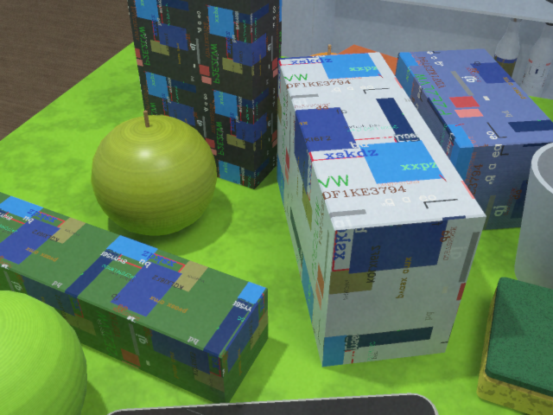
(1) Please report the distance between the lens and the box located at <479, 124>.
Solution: 35.6 cm
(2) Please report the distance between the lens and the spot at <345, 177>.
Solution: 26.7 cm
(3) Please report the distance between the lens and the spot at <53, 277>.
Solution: 29.2 cm
